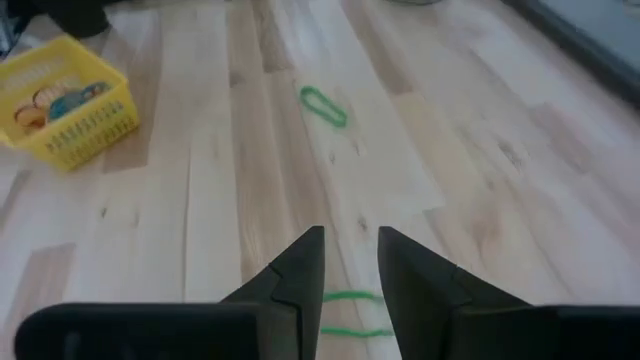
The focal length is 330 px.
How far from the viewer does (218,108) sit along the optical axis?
369mm

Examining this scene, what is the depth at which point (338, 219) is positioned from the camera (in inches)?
10.73

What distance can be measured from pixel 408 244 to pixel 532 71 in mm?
382

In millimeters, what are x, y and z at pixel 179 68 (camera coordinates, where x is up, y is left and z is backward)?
(149, 186, -423)

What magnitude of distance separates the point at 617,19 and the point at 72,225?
649 millimetres

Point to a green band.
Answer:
(349,310)

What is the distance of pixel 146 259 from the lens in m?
0.26

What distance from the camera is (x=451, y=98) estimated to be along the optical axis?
1.153 feet

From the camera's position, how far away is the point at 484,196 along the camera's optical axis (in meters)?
0.28

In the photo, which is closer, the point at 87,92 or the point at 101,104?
the point at 101,104

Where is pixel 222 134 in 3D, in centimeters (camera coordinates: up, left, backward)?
(5.1, 10.5, -34.3)

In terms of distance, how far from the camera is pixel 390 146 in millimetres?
317

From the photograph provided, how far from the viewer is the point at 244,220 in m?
0.28

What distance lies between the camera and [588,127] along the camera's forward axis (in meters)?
0.31

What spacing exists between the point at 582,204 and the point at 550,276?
77 mm

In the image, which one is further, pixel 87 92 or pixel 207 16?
pixel 207 16

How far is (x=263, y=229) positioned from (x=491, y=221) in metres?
0.19

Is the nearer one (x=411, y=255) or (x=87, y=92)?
(x=411, y=255)
